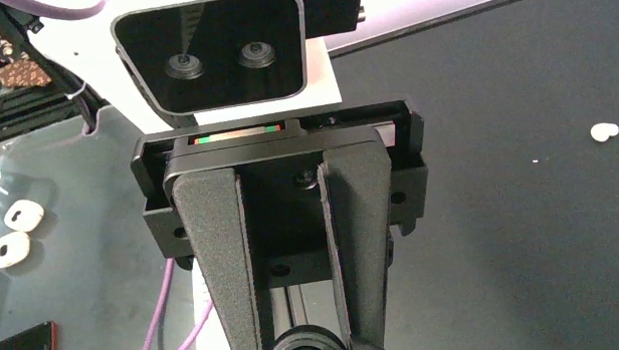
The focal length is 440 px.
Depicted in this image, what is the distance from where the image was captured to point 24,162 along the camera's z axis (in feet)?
2.319

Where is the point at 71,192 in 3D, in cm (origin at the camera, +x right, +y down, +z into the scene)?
(-36.4, 2.6, 64.9)

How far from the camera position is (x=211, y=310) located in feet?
1.657

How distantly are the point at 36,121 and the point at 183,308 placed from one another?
0.493 meters

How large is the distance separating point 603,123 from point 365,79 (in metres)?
0.308

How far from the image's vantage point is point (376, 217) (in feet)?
0.402

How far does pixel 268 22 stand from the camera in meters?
0.105

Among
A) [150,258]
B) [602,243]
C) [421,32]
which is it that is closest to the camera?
[602,243]

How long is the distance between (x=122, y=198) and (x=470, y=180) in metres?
0.475

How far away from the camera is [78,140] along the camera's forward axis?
70.8cm

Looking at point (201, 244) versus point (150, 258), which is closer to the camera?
point (201, 244)

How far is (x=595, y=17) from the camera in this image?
627 mm

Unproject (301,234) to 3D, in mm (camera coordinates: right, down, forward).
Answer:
(-3, 20, 148)

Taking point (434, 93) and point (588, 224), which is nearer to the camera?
point (588, 224)

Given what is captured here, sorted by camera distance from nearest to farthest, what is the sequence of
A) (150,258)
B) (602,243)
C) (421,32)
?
(602,243), (150,258), (421,32)

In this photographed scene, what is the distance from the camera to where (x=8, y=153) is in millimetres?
729

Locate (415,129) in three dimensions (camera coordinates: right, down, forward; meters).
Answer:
(0.036, -0.016, 0.151)

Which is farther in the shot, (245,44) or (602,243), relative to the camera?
(602,243)

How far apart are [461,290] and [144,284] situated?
0.375 m

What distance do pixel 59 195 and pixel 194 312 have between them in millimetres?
315

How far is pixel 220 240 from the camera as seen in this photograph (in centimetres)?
12.3

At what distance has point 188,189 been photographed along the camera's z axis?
0.127 metres

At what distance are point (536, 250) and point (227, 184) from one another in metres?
0.441
